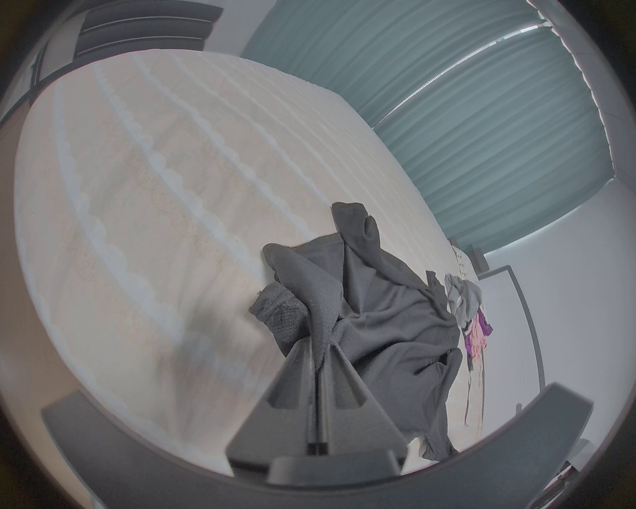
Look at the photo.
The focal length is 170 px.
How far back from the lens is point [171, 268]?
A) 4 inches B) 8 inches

A)

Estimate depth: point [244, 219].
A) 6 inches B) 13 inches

A)

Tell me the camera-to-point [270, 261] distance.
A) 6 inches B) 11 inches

A)

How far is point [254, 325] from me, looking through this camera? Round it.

5 inches

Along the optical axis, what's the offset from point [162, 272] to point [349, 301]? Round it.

3 inches

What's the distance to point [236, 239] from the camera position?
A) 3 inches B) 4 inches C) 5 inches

C)

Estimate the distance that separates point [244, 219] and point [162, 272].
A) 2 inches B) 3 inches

B)

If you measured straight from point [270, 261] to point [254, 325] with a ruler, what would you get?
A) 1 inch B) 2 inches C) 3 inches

B)

